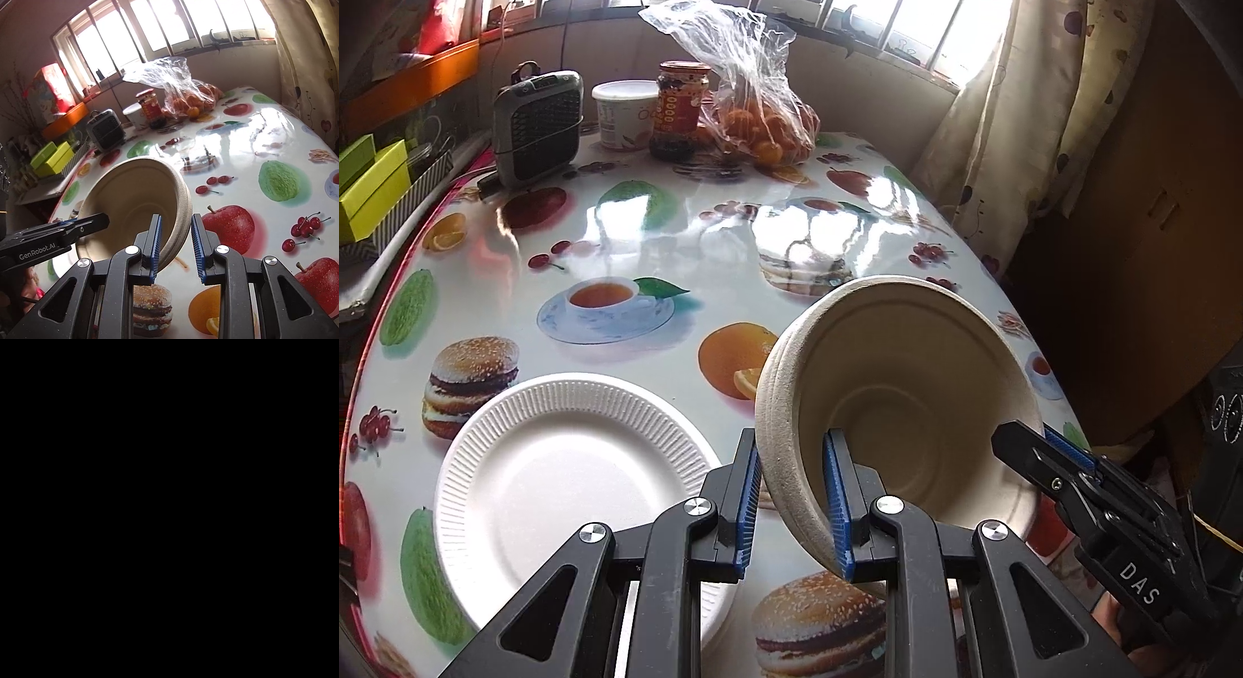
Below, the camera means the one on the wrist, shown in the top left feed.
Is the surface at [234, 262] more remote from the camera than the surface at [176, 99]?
no
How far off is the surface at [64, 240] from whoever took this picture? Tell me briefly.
Looks like 99 mm.
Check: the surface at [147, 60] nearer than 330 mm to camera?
no
